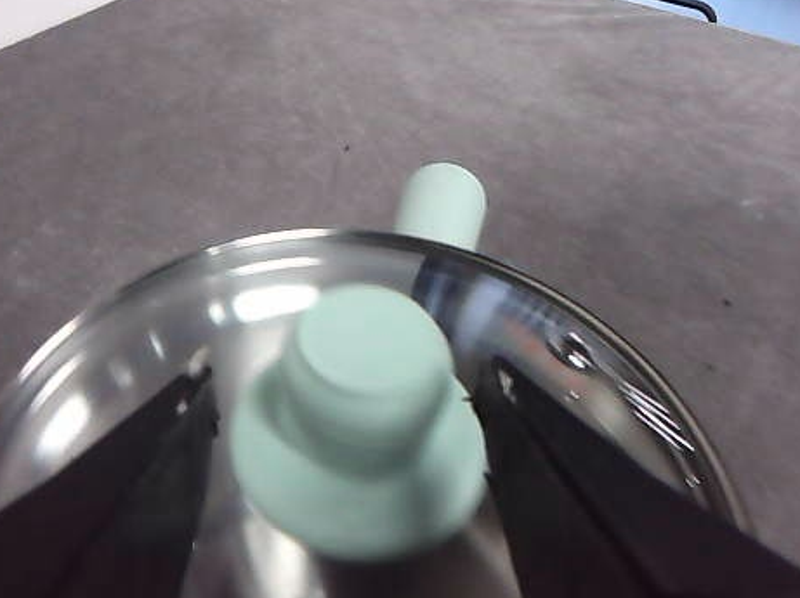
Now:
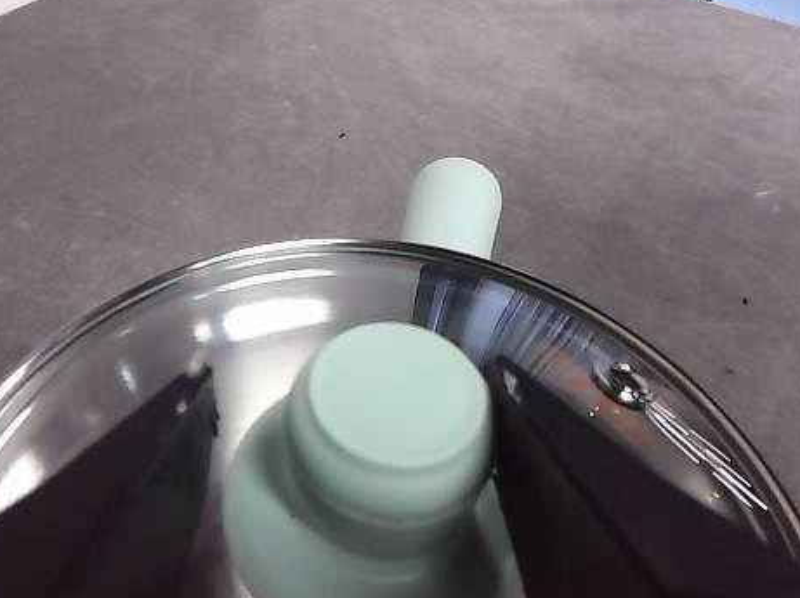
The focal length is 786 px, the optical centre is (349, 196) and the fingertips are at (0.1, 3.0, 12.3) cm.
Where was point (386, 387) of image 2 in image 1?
[358, 336]
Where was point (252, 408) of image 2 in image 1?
[256, 373]
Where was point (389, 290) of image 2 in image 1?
[374, 274]
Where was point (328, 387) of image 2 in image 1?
[316, 336]
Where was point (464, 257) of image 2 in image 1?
[440, 246]
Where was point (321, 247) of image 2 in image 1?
[318, 237]
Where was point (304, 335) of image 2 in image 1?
[301, 313]
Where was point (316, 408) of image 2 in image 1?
[306, 352]
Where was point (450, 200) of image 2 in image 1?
[437, 199]
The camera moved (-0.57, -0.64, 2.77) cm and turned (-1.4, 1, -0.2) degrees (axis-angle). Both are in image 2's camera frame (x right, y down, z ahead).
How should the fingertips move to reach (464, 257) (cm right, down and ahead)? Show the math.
In image 1: (440, 246)
Lens distortion: small
Corrected for the turn = (440, 246) rotated by (1.4, -1, 0.2) degrees = (426, 227)
Disparity in x = 426 - 464 = -38 px
Pixels from centre = 426 - 349 = 77 px
Depth = (focal length * move right - pixels from centre * move ahead) / disparity = (786 * (-0.57) - 77 * 2.77) / (-38) = (-448.02 - 213.29) / (-38) = -661.31 / (-38) = 17.4 cm
Right of the camera = (x - centre x) * depth / focal length = (464 - 349) * 17.4 / 786 = 2.5 cm
Down from the camera = (y - centre y) * depth / focal length = (257 - 196) * 17.4 / 786 = 1.4 cm
Offset = (right, down, depth) - fingertips = (2.5, 1.4, 17.4) - (0.1, 3.0, 12.3) = (2.4, -1.6, 5.1) cm
If I closed now, would that point be between the fingertips? no
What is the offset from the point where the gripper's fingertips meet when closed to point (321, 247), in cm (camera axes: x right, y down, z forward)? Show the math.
In image 1: (318, 237)
Lens distortion: small
Corrected for the turn = (318, 237) rotated by (1.4, -1, 0.2) degrees = (304, 218)
Disparity in y = 218 - 247 = -29 px
Pixels from centre = 218 - 196 = 22 px
Depth = (focal length * move down - pixels from centre * move ahead) / disparity = (786 * (-0.64) - 22 * 2.77) / (-29) = (-503.04 - 60.94) / (-29) = -563.98 / (-29) = 19.4 cm
Right of the camera = (x - centre x) * depth / focal length = (321 - 349) * 19.4 / 786 = -0.7 cm
Down from the camera = (y - centre y) * depth / focal length = (247 - 196) * 19.4 / 786 = 1.3 cm
Offset = (right, down, depth) - fingertips = (-0.7, 1.3, 19.4) - (0.1, 3.0, 12.3) = (-0.8, -1.7, 7.1) cm
If I closed now, would that point be between the fingertips? no
